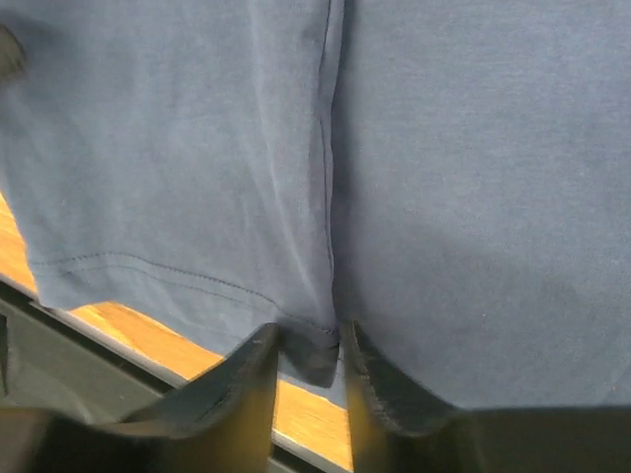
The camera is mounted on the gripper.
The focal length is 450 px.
Input: Is the gap between the fingertips and the dark rail located at x=29, y=373 smaller than 10 centimeters?
Output: No
